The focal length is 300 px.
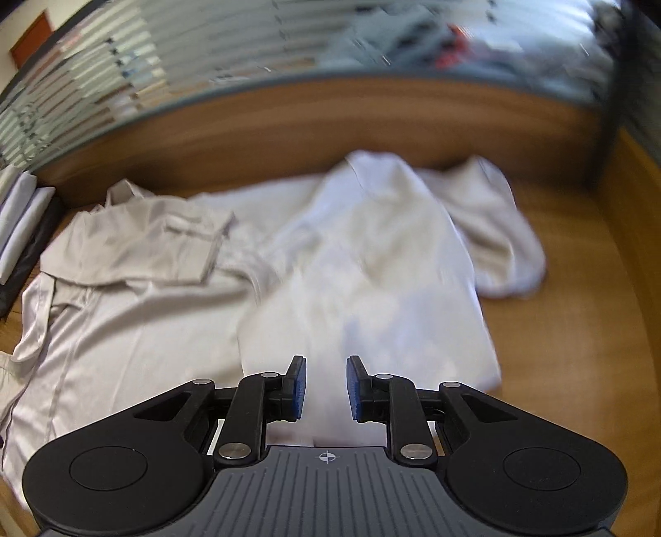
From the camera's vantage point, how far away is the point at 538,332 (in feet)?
0.722

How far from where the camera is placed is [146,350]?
262 mm

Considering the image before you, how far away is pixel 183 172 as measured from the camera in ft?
1.298

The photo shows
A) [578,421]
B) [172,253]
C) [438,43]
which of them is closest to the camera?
[578,421]

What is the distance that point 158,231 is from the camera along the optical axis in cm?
34.3

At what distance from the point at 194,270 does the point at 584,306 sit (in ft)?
1.272

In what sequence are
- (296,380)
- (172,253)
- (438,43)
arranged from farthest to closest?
1. (172,253)
2. (438,43)
3. (296,380)

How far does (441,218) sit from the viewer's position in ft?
0.903

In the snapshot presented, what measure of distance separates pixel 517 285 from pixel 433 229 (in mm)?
95

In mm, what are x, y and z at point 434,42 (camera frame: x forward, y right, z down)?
(233, 109, -249)

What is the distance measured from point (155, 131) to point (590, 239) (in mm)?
566

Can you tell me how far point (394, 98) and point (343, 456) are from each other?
1.119 ft

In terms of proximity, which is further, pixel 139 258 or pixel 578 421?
pixel 139 258

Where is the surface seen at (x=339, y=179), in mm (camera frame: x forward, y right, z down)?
(330, 12, -116)

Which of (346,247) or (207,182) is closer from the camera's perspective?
(346,247)

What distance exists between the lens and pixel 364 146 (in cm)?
34.4

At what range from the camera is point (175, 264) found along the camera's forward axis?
1.002 ft

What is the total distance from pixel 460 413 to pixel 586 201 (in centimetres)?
40.4

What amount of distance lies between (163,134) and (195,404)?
1.345 feet

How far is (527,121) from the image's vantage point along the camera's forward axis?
0.269 metres

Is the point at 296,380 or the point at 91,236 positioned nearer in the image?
the point at 296,380

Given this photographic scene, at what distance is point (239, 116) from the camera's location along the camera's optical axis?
0.327m

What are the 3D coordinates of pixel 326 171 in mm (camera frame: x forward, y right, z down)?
(376, -1, -145)
